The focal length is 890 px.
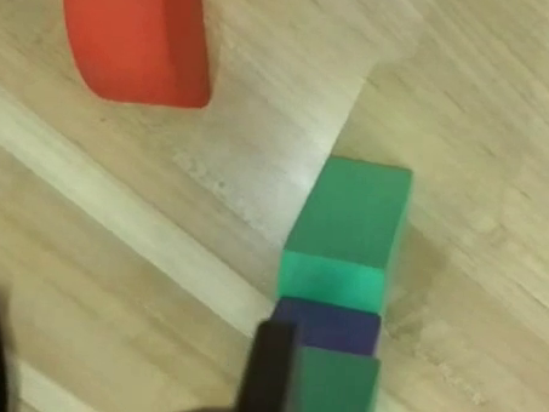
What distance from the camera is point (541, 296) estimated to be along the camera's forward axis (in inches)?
14.71

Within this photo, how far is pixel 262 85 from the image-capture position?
36.2cm

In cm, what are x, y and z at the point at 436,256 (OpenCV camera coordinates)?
(7.0, 2.2, 37.8)

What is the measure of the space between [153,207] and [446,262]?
133 millimetres

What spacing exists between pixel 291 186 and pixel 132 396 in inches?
6.45

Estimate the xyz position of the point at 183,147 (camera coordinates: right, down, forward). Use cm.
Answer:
(-3.8, -2.5, 38.7)

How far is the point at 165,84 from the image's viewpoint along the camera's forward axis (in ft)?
1.09

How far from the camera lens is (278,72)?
357 mm

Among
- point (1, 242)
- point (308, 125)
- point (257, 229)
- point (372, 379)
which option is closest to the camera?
point (372, 379)

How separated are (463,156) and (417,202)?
0.03 metres

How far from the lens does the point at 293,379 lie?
0.14 metres

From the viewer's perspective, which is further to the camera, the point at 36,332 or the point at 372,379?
the point at 36,332

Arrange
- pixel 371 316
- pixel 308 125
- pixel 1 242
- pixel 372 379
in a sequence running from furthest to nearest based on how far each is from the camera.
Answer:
pixel 1 242
pixel 308 125
pixel 371 316
pixel 372 379

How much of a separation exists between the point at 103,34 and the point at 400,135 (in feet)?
0.39

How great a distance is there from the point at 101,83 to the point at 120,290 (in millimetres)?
129

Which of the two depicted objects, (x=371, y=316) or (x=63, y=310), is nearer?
(x=371, y=316)

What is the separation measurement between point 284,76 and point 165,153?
67 millimetres

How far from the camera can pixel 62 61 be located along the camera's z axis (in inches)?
15.09

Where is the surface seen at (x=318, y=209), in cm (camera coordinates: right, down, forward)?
(1.7, 0.1, 33.1)

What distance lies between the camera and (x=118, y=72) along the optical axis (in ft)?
1.09

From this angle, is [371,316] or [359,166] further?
[359,166]

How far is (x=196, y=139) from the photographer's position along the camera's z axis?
383 millimetres

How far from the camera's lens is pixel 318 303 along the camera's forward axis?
12.22 inches
